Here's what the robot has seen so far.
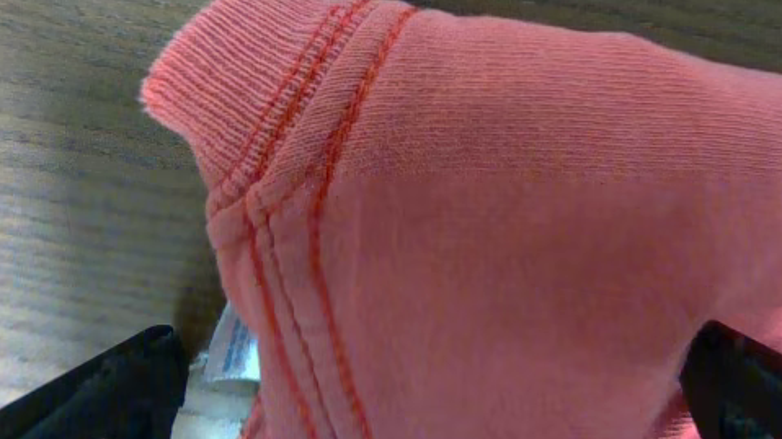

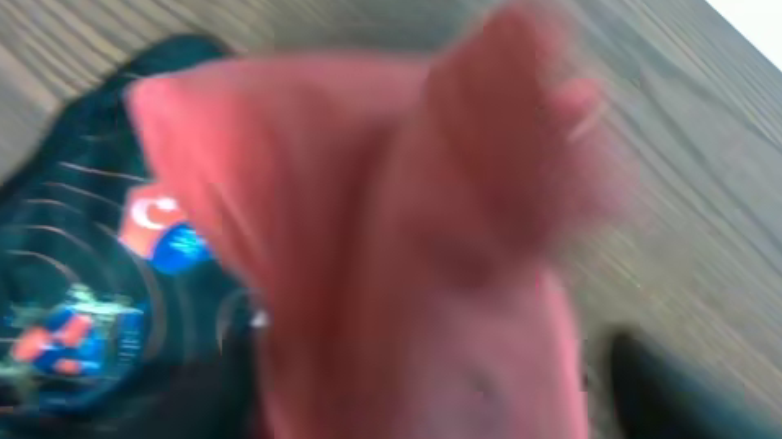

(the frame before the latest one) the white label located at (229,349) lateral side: left
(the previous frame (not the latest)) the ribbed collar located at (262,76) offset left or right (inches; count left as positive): 1.0
